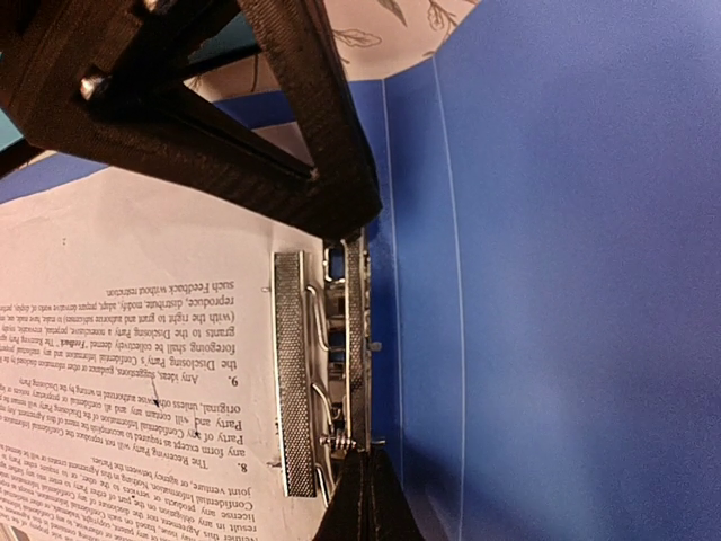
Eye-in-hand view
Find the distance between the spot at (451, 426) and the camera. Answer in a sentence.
The spot at (451, 426) has a depth from the camera of 0.084 m.

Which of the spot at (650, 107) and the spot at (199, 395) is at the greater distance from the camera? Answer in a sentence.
Comparing the spot at (199, 395) and the spot at (650, 107), the more distant object is the spot at (199, 395).

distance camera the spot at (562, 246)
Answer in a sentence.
The distance between the lens and the spot at (562, 246) is 0.064 m.

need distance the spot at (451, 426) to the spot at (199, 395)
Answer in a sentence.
A straight line from the spot at (451, 426) to the spot at (199, 395) would be 0.066 m long.

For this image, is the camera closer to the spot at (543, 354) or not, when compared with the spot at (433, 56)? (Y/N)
Y

